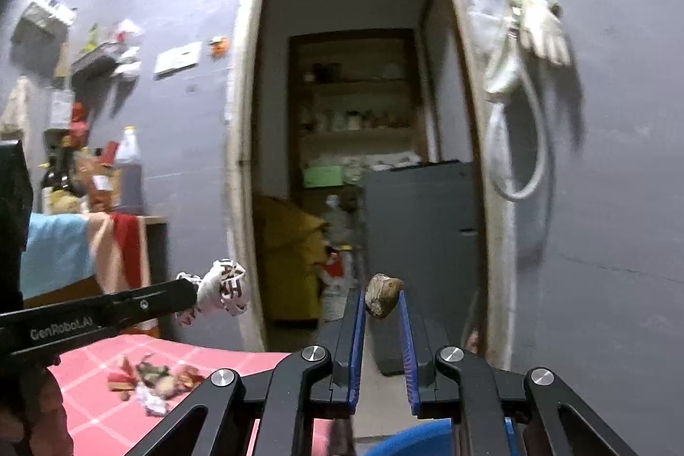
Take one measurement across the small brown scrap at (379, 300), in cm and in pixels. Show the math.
Physical span ≈ 1.9 cm
Opposite edges: (372, 317), (390, 276)
Span in the image = √((390 - 372)² + (317 - 276)²) = 45 px
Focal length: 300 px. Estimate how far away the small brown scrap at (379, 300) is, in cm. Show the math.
Distance = focal length · physical span / span in the image = 300 · 1.9 / 45 = 12.7 cm
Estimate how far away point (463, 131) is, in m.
1.385
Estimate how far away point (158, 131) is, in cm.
69.0
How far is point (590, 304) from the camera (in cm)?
53.2
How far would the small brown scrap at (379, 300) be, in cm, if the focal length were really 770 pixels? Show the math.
Distance = focal length · physical span / span in the image = 770 · 1.9 / 45 = 32.5 cm
